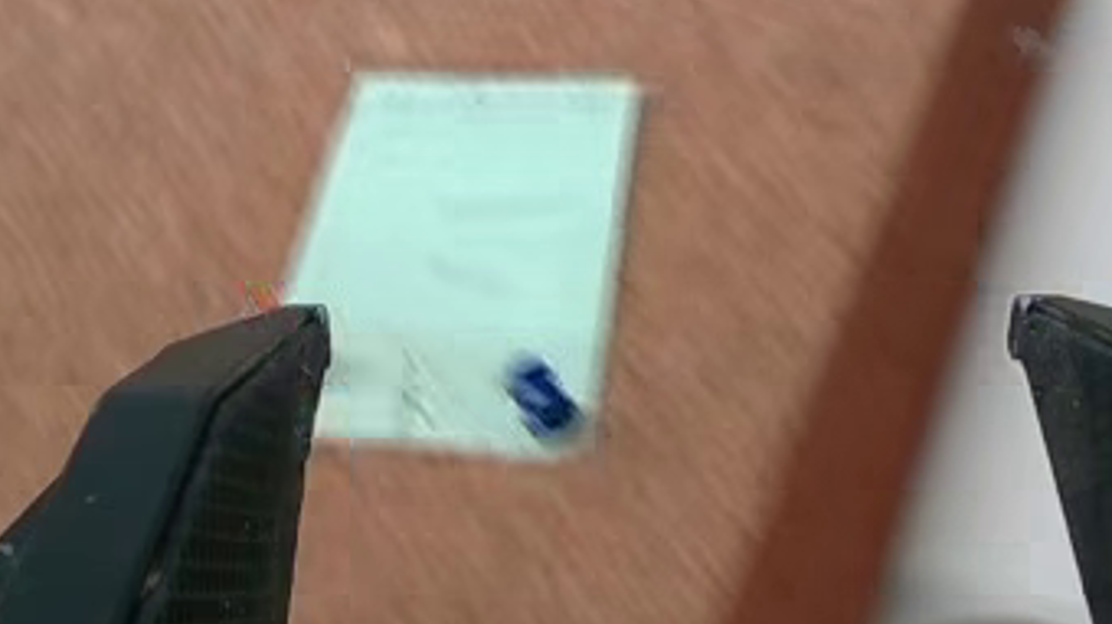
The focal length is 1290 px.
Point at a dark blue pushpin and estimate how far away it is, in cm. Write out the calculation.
Pixel: (547, 410)
Edges: (524, 361), (562, 437)
Size in the image = sqrt((562 - 524)^2 + (437 - 361)^2) = 85 px
True size: about 1.3 cm
Depth = focal length * true size / size in the image = 1290 * 1.3 / 85 = 19.7 cm
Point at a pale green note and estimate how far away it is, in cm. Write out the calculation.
Pixel: (462, 243)
Edges: (302, 236), (617, 276)
Size in the image = sqrt((617 - 302)^2 + (276 - 236)^2) = 318 px
True size: about 5.1 cm
Depth = focal length * true size / size in the image = 1290 * 5.1 / 318 = 20.7 cm
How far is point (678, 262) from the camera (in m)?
0.200
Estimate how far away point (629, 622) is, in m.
0.161
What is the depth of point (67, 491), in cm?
7.1
